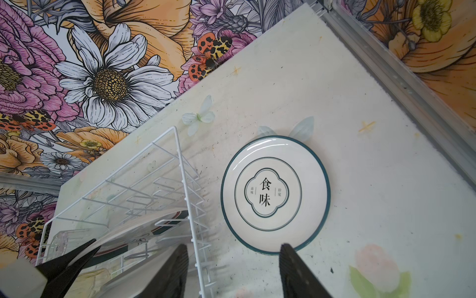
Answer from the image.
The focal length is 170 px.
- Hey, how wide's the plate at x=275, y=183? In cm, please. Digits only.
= 18
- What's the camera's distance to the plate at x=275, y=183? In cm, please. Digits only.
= 28
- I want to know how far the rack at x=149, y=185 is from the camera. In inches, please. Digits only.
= 18
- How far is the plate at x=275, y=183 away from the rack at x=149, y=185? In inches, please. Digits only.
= 14
